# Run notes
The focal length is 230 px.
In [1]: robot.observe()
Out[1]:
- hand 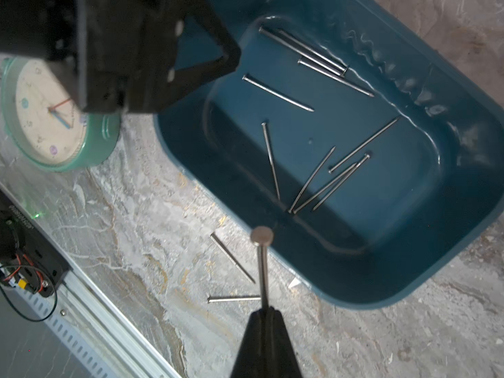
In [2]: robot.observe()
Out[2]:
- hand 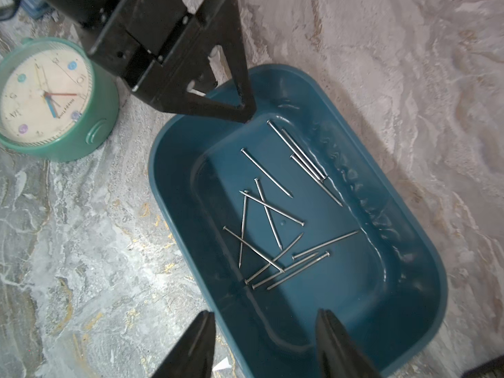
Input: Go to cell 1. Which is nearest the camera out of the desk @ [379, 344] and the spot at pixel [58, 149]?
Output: The desk @ [379, 344]
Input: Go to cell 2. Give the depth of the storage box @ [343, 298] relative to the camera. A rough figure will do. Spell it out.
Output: Two hundred seventeen millimetres
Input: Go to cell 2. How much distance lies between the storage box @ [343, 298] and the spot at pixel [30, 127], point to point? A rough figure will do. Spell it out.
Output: Three hundred sixty-one millimetres
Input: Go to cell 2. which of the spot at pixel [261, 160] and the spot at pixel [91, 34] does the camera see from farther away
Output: The spot at pixel [261, 160]
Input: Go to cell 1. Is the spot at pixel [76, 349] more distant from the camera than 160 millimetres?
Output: Yep
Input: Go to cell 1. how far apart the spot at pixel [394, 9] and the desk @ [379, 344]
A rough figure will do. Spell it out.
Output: Three hundred millimetres
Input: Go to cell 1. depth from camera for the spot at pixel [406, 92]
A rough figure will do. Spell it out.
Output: One hundred eighty-seven millimetres
